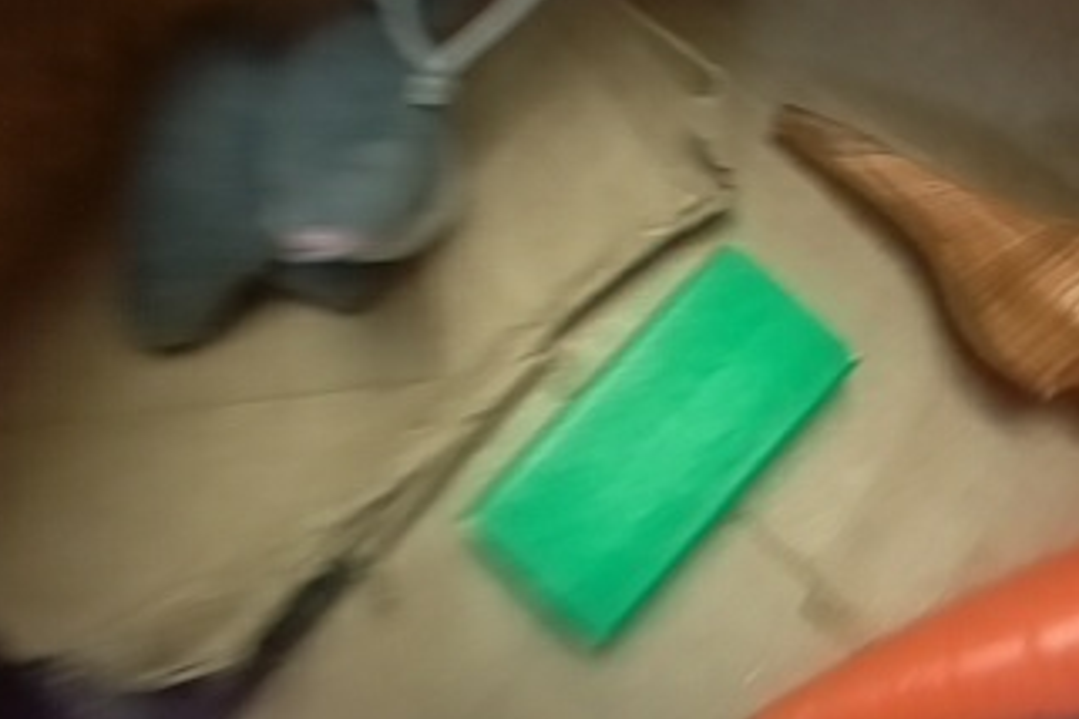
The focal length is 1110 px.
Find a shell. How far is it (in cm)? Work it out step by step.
Position in the image: (1026, 270)
Edges: (976, 361), (1028, 209)
Size in the image = √((1028 − 976)² + (361 − 209)²) = 161 px
Real size ≈ 2.5 cm
Depth = focal length × real size / size in the image = 1110 × 2.5 / 161 = 17.2 cm
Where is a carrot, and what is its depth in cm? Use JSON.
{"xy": [1060, 623], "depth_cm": 16.4}
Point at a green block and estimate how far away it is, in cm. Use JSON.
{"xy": [660, 435], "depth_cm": 17.4}
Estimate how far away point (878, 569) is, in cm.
18.5
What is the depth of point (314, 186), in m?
0.134
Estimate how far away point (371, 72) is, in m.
0.155
